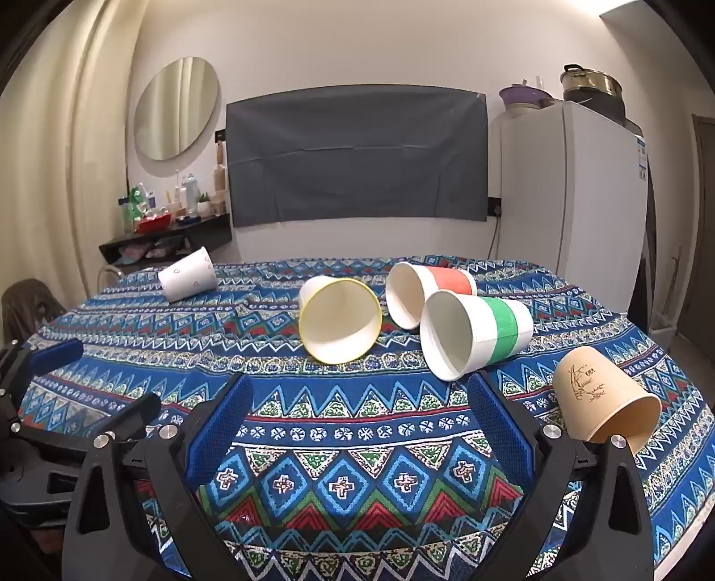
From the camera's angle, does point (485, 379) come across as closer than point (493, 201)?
Yes

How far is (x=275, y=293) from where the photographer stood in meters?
0.40

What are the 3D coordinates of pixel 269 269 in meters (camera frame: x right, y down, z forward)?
(-0.171, -0.055, 0.518)

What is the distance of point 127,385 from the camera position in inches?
7.52

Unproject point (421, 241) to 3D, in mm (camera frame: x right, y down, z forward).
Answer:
(281, -244, 1161)

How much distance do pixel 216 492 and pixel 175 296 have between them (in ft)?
1.13

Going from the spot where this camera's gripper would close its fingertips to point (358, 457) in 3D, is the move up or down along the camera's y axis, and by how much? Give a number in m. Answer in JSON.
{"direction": "down", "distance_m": 0.063}

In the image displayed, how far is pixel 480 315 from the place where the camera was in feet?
0.62

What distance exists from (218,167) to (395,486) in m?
1.33

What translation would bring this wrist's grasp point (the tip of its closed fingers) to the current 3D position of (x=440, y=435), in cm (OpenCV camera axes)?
(5.6, 5.7, 3.4)

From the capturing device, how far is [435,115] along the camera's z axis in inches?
37.20

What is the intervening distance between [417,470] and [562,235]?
0.85 meters

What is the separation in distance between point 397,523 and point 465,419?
92 millimetres

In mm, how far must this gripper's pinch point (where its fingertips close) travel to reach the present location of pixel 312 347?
114

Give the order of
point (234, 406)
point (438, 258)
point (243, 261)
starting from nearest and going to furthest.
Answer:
point (234, 406) → point (438, 258) → point (243, 261)

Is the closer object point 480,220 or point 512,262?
point 512,262

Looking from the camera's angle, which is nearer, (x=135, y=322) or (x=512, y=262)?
(x=135, y=322)

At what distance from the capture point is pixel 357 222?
1.14 m

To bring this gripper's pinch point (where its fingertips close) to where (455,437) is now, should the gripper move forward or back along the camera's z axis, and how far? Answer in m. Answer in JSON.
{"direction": "forward", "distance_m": 0.031}

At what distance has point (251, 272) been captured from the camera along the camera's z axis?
499 millimetres

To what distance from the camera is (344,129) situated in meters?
0.98

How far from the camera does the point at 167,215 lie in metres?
0.96

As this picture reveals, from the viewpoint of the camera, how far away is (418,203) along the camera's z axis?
1.10 m

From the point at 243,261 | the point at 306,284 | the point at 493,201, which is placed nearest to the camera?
the point at 306,284

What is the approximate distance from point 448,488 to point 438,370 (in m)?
0.12

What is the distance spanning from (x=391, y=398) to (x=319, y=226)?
3.413 feet

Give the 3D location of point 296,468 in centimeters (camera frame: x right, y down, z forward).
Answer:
(-3.7, 10.4, 14.2)
